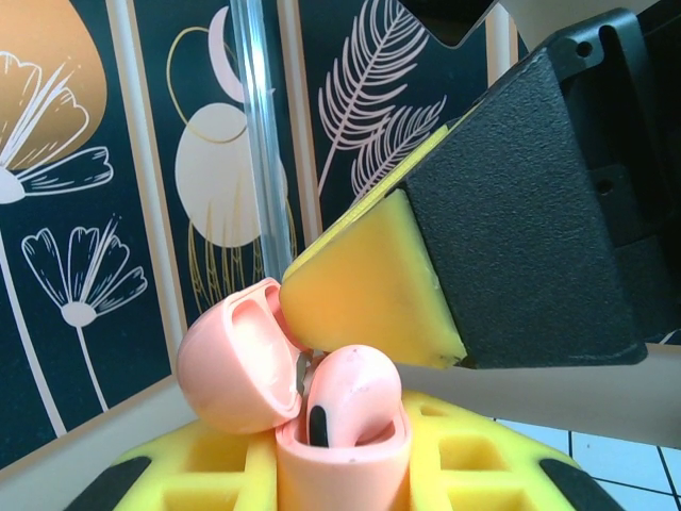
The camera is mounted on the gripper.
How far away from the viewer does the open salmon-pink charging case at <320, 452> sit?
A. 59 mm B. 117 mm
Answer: A
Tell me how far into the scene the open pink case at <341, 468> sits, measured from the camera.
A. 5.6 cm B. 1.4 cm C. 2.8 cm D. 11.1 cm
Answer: A
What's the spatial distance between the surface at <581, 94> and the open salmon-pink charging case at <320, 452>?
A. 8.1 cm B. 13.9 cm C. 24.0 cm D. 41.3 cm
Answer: A
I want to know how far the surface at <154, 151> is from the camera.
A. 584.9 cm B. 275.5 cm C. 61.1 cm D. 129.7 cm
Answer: C
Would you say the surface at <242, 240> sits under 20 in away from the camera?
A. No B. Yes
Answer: A
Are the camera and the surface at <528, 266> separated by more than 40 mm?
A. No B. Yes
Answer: B
